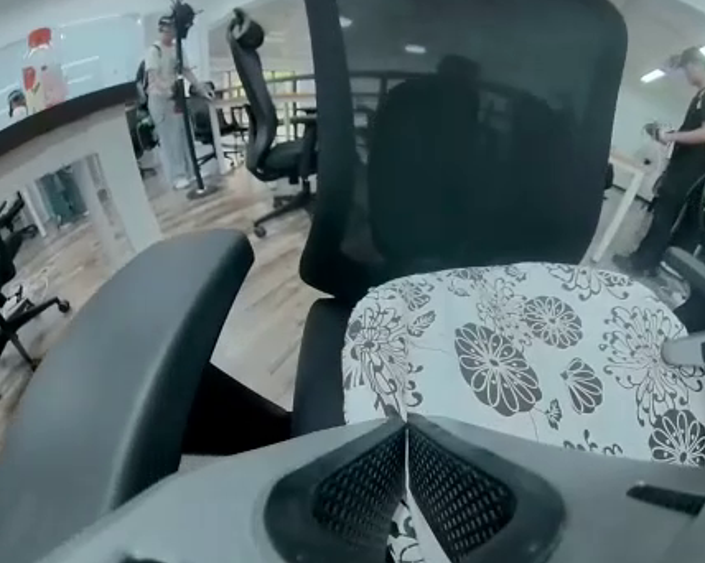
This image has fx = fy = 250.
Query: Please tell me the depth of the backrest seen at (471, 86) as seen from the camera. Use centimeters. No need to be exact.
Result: approximately 23 centimeters
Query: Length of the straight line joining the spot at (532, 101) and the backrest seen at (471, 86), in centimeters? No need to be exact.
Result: approximately 9 centimeters
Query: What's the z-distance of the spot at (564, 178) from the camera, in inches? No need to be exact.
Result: approximately 11 inches
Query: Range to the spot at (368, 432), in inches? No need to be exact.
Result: approximately 4 inches
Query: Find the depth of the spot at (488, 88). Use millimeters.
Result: approximately 230 millimeters
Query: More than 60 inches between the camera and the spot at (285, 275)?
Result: no
